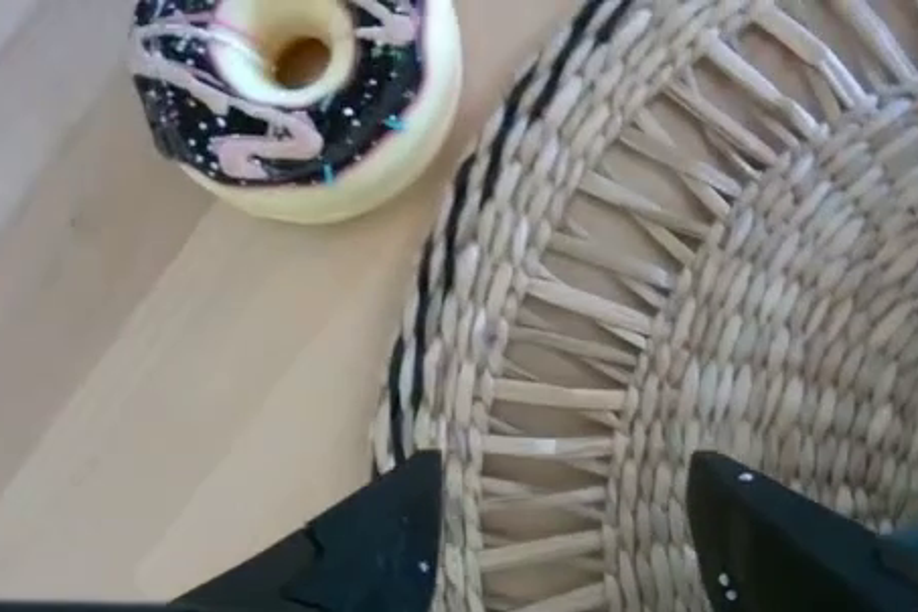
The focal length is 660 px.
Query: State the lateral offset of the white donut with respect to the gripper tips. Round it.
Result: 6 centimeters to the left
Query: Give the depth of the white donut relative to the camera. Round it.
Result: roughly 17 centimeters
